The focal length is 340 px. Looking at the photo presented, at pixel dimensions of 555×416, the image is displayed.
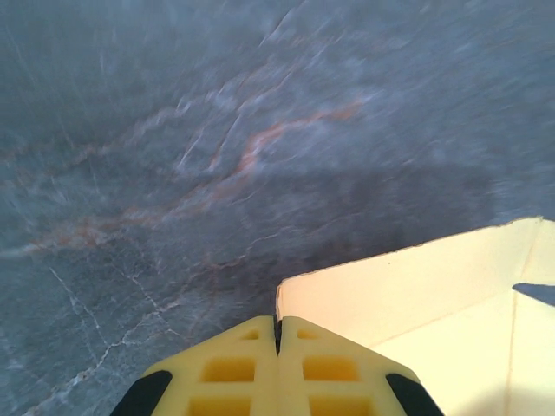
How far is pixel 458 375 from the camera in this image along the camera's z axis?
163 mm

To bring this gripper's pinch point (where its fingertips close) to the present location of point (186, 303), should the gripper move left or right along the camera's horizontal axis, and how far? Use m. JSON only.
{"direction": "left", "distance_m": 0.036}

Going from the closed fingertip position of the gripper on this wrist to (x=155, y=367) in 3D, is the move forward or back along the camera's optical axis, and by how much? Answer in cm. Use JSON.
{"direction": "back", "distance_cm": 2.8}

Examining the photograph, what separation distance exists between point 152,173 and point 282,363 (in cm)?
9.8

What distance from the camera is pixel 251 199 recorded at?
154 mm

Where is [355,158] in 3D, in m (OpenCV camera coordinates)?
(0.044, -0.027, 0.183)

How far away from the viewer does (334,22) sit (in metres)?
0.188

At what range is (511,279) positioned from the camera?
16.9 centimetres

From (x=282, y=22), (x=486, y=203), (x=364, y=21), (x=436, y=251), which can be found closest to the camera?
(x=436, y=251)

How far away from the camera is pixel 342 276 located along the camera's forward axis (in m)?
0.121

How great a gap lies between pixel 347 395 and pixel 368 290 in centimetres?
7.4

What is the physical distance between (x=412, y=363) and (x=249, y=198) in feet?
0.341

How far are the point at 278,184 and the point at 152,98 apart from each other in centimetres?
6.6

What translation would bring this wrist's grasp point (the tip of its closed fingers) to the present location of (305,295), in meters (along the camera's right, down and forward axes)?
(0.010, -0.006, 0.019)

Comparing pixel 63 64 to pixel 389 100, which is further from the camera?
pixel 389 100

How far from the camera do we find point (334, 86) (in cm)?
18.3

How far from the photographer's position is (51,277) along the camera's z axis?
0.118 m

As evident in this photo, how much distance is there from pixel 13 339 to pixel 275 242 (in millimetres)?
102

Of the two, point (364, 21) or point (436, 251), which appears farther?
point (364, 21)

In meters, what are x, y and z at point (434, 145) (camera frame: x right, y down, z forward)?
(0.100, -0.040, 0.211)

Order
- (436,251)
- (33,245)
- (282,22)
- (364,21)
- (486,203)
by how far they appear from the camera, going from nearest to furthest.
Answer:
1. (33,245)
2. (436,251)
3. (282,22)
4. (364,21)
5. (486,203)

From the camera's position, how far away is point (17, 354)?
0.112 meters

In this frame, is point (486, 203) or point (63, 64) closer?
point (63, 64)

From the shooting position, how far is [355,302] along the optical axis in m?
0.125

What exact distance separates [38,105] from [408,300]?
0.161 metres

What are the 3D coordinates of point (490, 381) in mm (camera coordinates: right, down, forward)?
(110, 87, 170)

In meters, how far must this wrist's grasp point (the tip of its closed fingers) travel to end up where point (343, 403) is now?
0.037
